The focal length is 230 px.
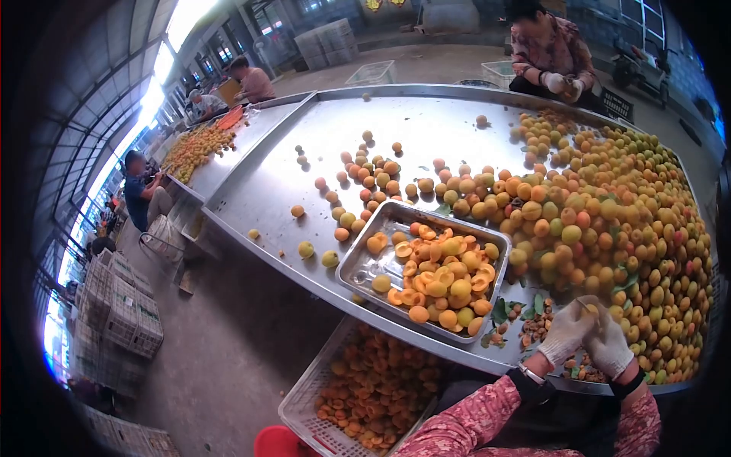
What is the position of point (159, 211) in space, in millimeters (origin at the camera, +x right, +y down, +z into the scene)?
(-2006, -90, 1429)

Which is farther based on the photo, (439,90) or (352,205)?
(439,90)

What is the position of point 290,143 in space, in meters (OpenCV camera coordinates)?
(-0.468, -0.410, 1.128)

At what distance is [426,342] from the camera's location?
0.394 m

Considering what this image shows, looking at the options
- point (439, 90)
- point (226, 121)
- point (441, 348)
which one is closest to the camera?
point (441, 348)

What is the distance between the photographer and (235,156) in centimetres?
131.9

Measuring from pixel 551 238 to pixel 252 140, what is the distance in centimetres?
163.7

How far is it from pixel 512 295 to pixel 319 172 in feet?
2.588

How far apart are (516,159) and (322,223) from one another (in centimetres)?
66.8

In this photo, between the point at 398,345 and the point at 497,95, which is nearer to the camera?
the point at 398,345

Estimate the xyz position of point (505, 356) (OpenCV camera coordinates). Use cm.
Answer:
(26.2, 28.1, 37.4)

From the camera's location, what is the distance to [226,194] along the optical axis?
3.360ft

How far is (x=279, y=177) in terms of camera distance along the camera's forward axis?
96.6cm

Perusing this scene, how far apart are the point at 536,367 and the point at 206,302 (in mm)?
1639

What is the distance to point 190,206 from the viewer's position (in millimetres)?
1503

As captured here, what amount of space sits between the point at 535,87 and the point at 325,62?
4.028 meters

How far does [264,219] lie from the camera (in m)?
0.803

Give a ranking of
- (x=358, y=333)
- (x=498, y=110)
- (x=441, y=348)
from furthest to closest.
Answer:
(x=498, y=110)
(x=358, y=333)
(x=441, y=348)

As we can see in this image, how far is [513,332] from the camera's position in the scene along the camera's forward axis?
0.392m

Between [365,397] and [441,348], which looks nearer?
[441,348]

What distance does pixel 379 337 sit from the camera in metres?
0.607

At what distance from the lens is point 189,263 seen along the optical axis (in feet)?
4.615

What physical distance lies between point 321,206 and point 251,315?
0.782 m
